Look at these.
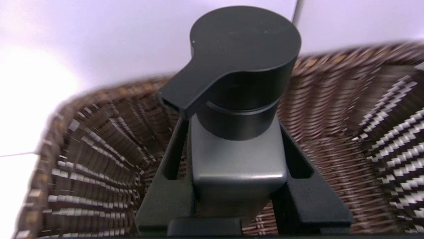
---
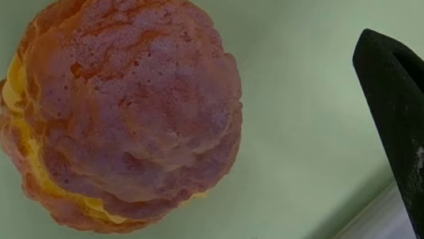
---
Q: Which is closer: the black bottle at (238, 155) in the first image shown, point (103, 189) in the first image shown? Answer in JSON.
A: {"result": "black bottle at (238, 155) in the first image shown"}
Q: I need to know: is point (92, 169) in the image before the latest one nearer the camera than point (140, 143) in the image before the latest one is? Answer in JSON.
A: {"result": true}
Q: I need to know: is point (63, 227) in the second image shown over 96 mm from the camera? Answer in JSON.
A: {"result": true}
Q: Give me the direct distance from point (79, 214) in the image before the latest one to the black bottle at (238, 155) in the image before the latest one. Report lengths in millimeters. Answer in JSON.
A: {"result_mm": 140}
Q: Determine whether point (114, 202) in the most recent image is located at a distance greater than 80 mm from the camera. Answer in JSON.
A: {"result": true}
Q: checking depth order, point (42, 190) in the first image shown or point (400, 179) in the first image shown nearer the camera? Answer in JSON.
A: {"result": "point (42, 190) in the first image shown"}
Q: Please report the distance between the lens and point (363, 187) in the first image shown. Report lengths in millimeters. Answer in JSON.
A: {"result_mm": 206}
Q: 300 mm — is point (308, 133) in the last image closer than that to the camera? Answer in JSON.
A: {"result": true}
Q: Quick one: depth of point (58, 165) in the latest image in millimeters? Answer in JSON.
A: {"result_mm": 135}
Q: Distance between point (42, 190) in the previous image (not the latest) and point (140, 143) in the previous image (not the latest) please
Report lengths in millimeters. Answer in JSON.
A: {"result_mm": 92}
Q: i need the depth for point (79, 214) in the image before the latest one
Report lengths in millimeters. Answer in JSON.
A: {"result_mm": 154}
